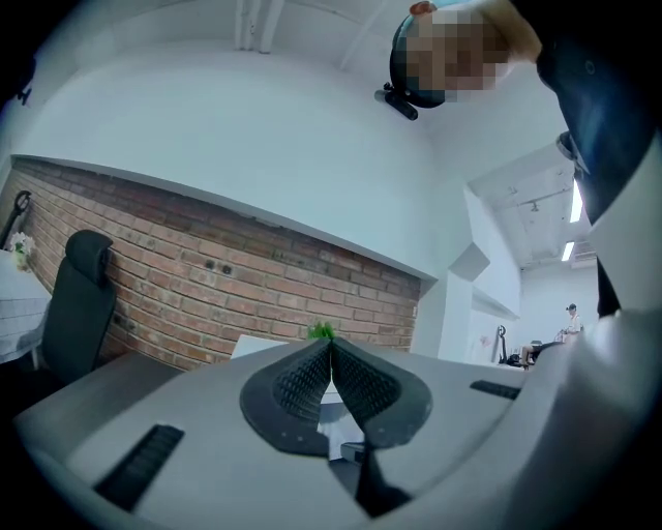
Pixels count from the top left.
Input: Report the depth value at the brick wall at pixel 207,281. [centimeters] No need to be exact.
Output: approximately 49 centimeters
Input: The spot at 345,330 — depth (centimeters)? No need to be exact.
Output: approximately 69 centimeters
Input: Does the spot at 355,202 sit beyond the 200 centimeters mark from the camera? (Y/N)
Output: N
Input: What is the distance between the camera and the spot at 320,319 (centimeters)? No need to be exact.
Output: approximately 65 centimeters
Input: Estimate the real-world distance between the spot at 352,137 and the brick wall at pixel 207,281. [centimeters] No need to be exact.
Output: approximately 98 centimeters
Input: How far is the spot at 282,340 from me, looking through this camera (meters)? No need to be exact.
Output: approximately 0.57 meters
